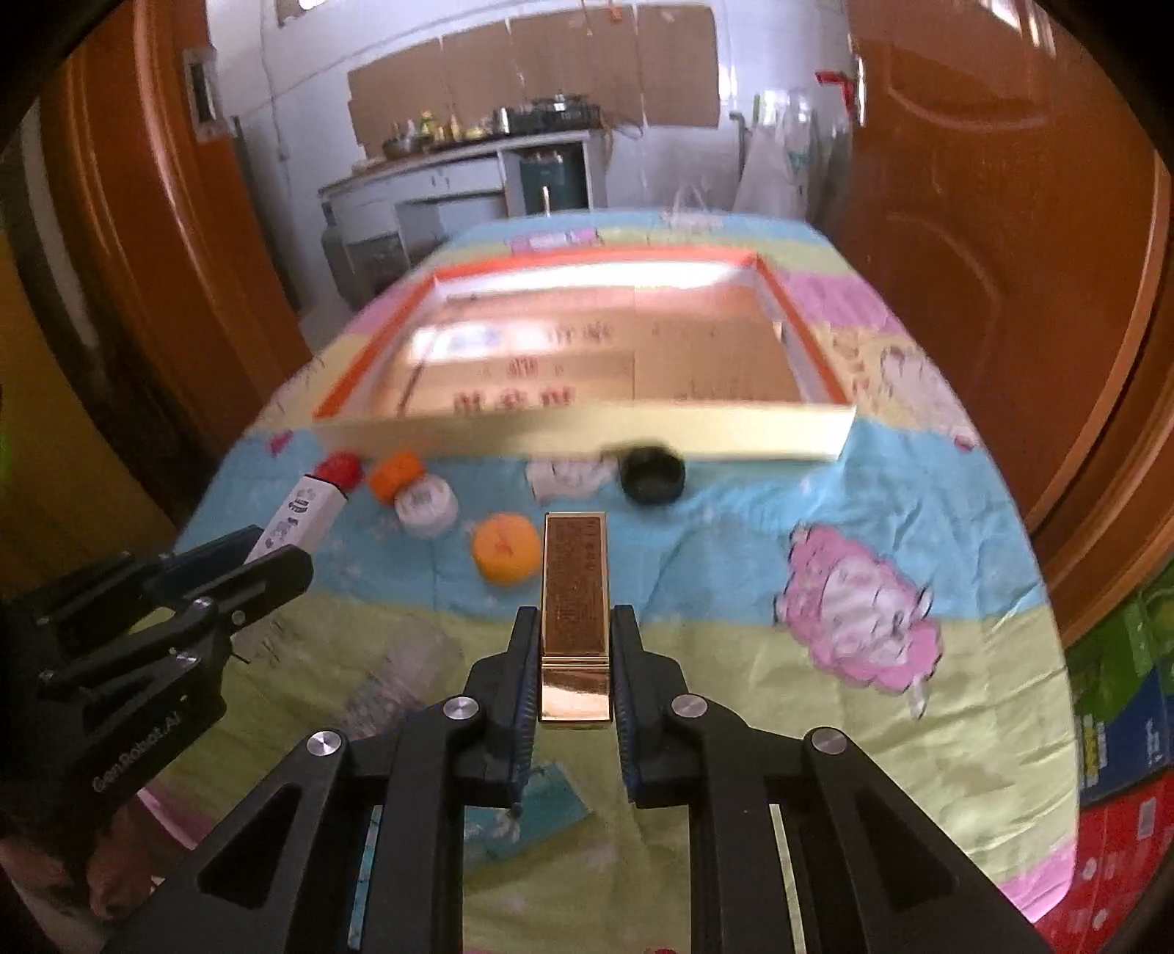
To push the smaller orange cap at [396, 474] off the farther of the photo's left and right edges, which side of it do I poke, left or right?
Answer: left
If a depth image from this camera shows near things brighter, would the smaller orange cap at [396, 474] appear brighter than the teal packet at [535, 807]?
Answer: no
